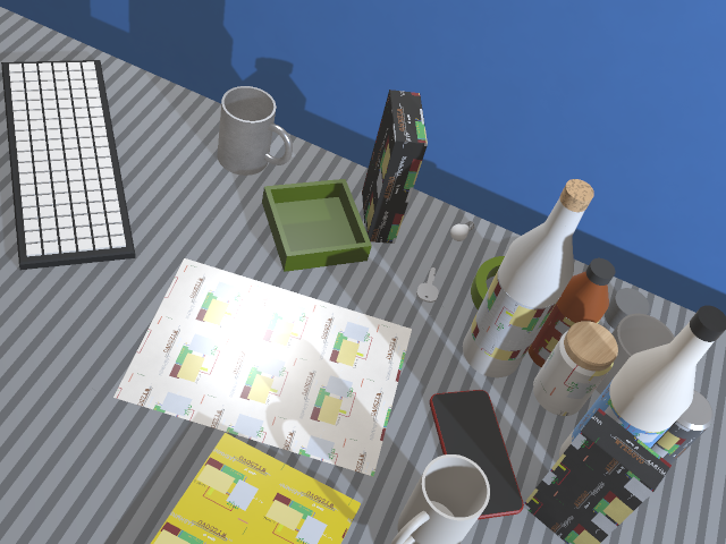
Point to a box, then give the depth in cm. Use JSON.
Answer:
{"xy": [394, 166], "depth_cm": 107.0}

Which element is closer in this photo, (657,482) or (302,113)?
(657,482)

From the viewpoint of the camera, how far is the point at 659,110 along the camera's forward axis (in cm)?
129.4

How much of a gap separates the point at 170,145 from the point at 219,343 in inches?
12.95

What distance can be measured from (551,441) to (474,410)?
0.10 m

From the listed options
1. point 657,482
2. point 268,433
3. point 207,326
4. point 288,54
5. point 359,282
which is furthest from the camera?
point 288,54

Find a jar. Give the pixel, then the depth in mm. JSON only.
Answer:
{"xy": [575, 368], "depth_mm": 989}

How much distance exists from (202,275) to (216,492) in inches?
11.56

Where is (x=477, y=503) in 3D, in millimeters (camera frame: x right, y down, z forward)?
(116, 236, 893)

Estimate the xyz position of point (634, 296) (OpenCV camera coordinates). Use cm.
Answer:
(36.2, 3.3, 116.0)

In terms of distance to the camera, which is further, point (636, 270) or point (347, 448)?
point (636, 270)

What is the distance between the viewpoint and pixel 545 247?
3.019 feet

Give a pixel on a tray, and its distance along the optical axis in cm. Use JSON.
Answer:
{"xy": [315, 224], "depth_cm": 117.9}

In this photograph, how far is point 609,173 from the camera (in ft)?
4.62

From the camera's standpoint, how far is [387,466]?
983 millimetres

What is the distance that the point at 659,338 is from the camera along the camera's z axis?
1.08 m

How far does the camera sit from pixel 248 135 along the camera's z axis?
3.792 feet

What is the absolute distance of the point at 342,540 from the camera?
0.90m

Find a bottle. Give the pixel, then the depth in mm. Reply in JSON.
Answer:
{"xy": [526, 287], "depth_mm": 946}

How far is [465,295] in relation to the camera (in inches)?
45.51

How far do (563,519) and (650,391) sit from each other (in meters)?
0.18
